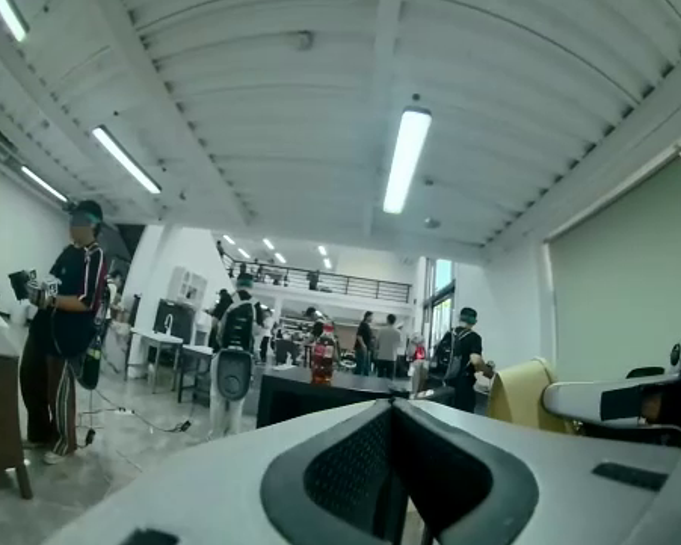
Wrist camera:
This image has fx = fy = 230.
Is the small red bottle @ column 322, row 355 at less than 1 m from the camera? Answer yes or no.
Yes.
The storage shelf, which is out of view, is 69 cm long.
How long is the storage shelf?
The storage shelf is 69 cm long.
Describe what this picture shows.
A wide-angle view over a pale gripper shows a bright, busy room with several people, some wearing backpacks, along with tables and a bottle of reddish drink.
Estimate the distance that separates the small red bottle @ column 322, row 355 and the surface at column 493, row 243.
They're about 3.26 m apart.
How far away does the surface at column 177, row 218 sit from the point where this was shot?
The surface at column 177, row 218 sits about 3.74 m away.
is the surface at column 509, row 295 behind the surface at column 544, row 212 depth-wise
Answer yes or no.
Yes.
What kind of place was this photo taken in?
It was taken in a large indoor workspace with a white ceiling and a railed upper level.
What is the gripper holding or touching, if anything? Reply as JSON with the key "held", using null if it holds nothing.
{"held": null}
